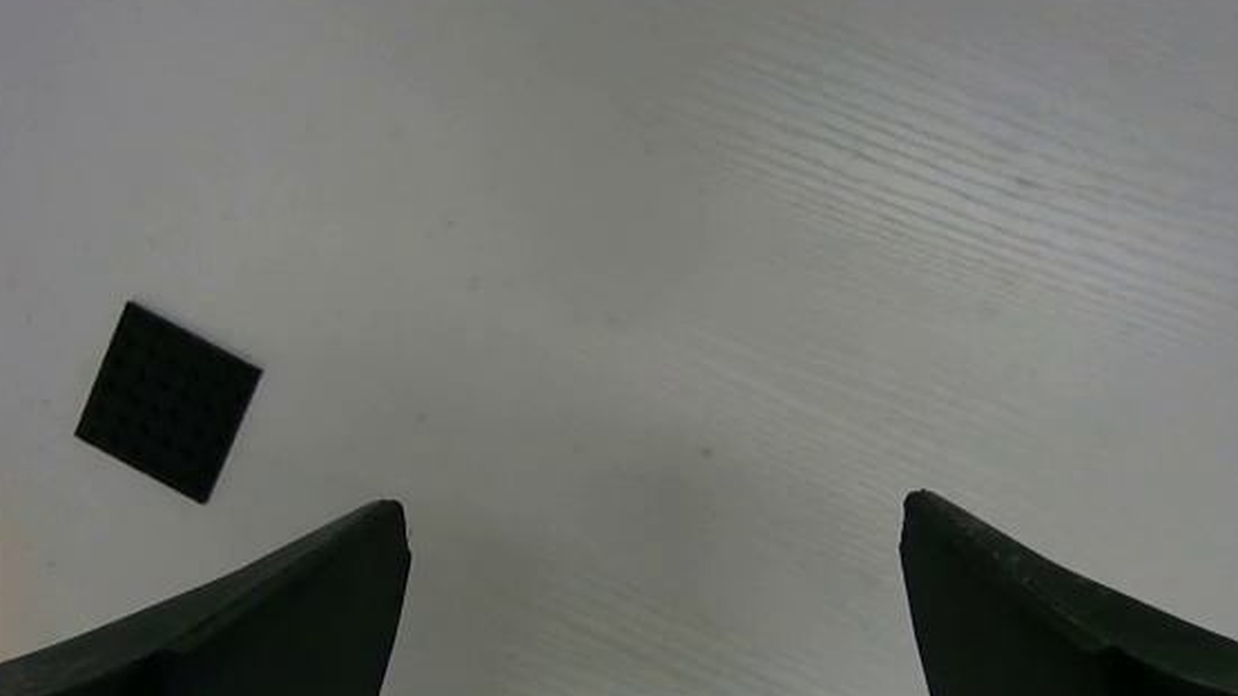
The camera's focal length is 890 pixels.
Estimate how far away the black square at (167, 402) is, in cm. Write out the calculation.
True size ≈ 4.8 cm
Endpoints: (101, 368), (233, 437)
Apparent size = √((233 − 101)² + (437 − 368)²) = 149 px
Depth = focal length × true size / apparent size = 890 × 4.8 / 149 = 28.7 cm
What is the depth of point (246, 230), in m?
0.266
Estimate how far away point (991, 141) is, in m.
0.243
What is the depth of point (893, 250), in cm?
24.8
